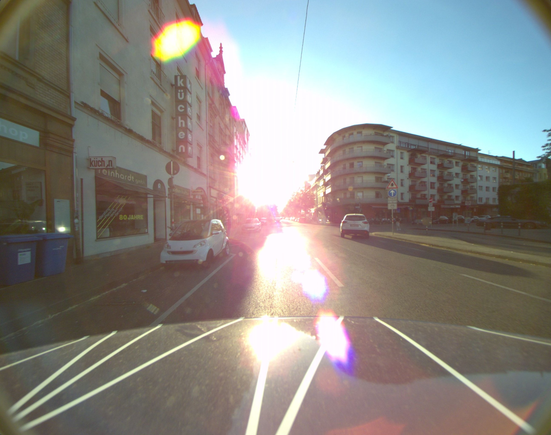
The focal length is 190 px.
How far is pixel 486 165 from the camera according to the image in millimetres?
53272

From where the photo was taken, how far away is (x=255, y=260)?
7606 millimetres

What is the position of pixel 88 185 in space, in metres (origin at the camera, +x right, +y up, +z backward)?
(-6.40, 1.15, -6.58)

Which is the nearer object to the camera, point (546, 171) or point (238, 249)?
point (238, 249)

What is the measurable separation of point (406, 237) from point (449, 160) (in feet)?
159

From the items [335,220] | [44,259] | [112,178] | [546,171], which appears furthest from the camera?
[546,171]

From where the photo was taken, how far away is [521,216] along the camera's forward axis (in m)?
22.0

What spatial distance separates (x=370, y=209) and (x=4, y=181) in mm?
39945

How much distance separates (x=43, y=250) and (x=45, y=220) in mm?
1168

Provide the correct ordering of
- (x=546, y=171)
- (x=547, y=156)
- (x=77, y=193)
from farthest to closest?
(x=546, y=171), (x=547, y=156), (x=77, y=193)

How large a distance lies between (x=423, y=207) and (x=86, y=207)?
52.9m

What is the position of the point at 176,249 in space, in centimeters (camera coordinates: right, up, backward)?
(-302, -90, -583)

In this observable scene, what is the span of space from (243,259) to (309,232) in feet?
39.3

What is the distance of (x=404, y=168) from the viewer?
40.1 metres

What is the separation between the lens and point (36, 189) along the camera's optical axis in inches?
209

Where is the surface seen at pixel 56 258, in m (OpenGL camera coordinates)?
(-5.65, -0.99, -4.97)

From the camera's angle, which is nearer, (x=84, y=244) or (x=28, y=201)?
(x=28, y=201)

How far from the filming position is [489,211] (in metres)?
55.0

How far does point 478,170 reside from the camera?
5170cm

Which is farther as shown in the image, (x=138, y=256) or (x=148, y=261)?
(x=138, y=256)

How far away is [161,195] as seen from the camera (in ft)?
38.0

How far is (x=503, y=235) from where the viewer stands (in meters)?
14.3

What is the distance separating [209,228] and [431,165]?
5333 cm
